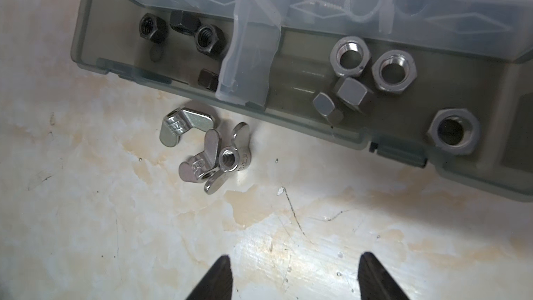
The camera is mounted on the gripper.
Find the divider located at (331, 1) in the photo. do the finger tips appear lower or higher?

The finger tips are lower in the photo.

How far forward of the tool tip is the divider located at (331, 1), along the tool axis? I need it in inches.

Estimated 2.9 inches.

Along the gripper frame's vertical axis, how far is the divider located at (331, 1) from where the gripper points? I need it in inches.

You'd move 3.6 inches up.

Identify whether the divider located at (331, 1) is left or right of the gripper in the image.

For the divider located at (331, 1), it's right.

